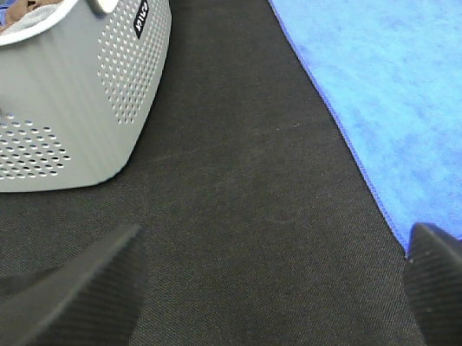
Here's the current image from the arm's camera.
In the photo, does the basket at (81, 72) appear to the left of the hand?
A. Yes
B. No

A.

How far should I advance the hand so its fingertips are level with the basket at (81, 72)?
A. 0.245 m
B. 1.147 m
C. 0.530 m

A.

